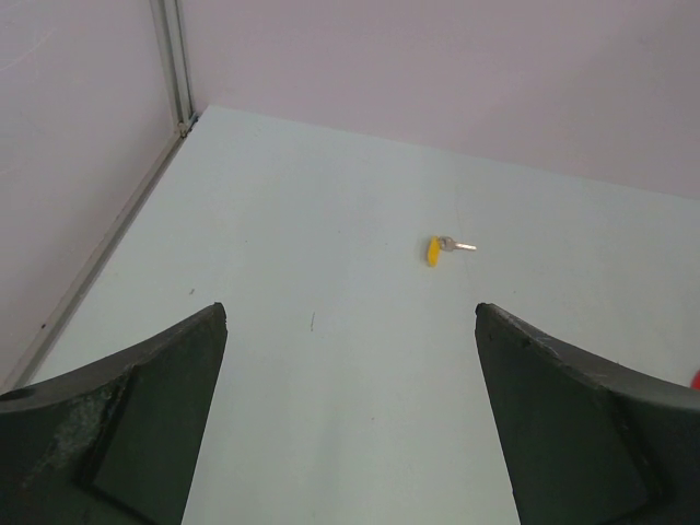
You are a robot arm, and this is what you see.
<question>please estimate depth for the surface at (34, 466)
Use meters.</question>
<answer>The surface at (34, 466) sits about 0.062 m away.</answer>
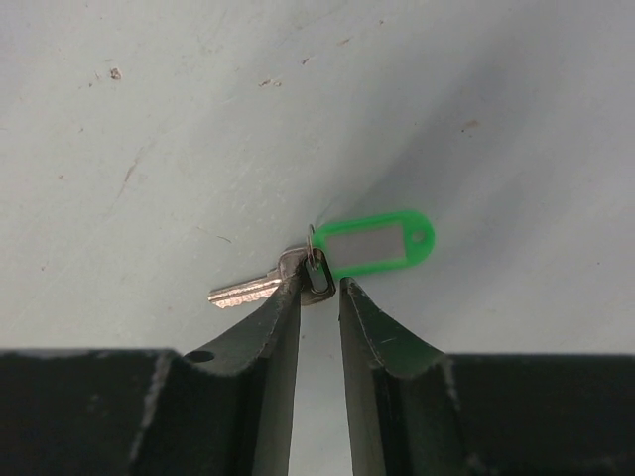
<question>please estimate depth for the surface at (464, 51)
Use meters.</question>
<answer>The surface at (464, 51) sits about 0.139 m away.</answer>
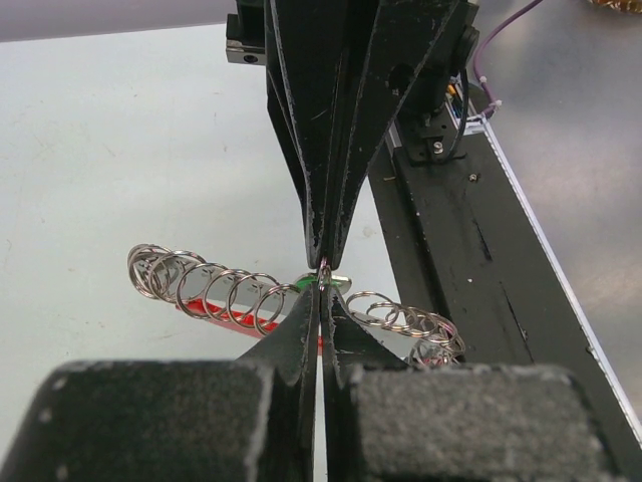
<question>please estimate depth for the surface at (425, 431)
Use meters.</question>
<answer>The surface at (425, 431) sits about 0.030 m away.</answer>
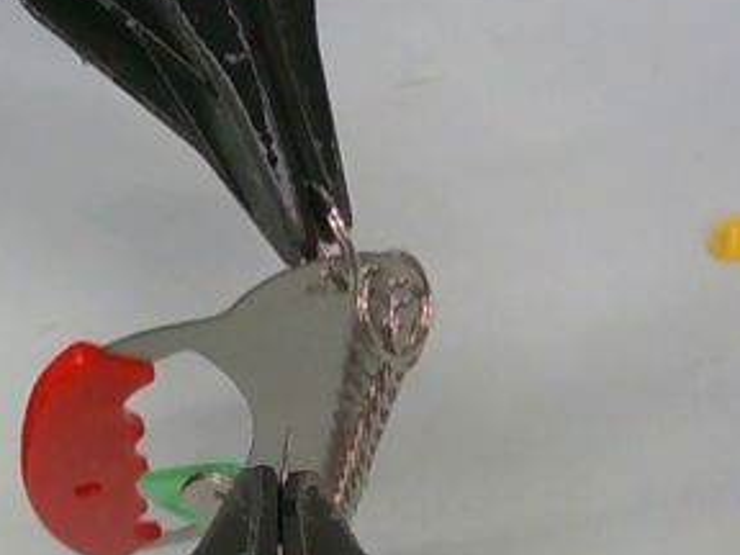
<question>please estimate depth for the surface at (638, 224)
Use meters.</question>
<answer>The surface at (638, 224) sits about 0.535 m away.</answer>
